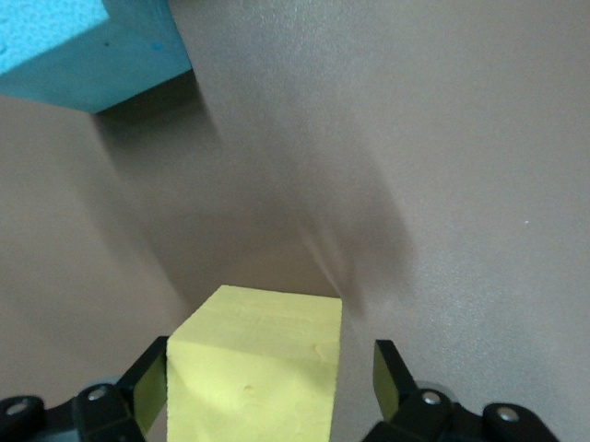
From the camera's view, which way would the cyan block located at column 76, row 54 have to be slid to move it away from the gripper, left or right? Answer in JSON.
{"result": "left"}

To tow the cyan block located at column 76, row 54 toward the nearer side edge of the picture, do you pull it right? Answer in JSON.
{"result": "no"}

